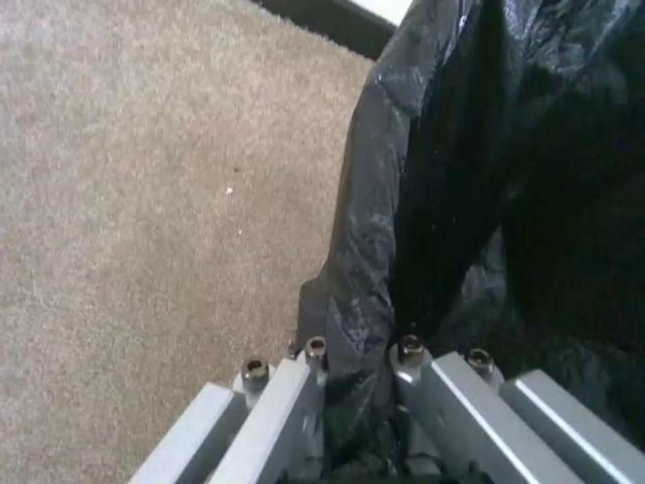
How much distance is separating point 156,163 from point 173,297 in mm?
116

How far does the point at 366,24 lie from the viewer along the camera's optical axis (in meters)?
0.47

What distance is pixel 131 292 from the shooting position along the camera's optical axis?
12.78 inches

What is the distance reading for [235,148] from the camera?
399 millimetres

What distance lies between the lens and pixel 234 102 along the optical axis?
0.41 m

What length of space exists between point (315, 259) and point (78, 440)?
0.859 feet

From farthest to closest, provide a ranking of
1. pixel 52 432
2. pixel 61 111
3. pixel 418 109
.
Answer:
pixel 61 111 → pixel 52 432 → pixel 418 109

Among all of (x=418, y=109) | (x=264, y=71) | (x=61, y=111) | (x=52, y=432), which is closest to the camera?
(x=418, y=109)

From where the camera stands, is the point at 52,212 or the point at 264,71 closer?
the point at 52,212

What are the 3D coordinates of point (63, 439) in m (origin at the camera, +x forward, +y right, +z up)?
(0.281, -0.223, -0.126)

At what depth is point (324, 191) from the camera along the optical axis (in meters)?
0.43

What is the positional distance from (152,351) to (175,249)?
0.08 m

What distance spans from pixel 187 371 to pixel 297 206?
186 mm

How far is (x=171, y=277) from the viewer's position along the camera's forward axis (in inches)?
13.41

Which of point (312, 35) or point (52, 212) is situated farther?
point (312, 35)

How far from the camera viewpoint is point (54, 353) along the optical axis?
0.959 ft

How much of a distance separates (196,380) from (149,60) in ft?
0.94

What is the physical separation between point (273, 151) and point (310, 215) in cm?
7.7

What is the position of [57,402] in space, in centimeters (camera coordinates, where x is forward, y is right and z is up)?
(28.5, -23.2, -10.4)

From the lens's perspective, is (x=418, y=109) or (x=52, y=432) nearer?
(x=418, y=109)

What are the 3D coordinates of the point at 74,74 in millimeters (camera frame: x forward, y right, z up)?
(359, -273, 142)

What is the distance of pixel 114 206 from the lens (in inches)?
13.33

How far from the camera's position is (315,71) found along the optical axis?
46.9 centimetres
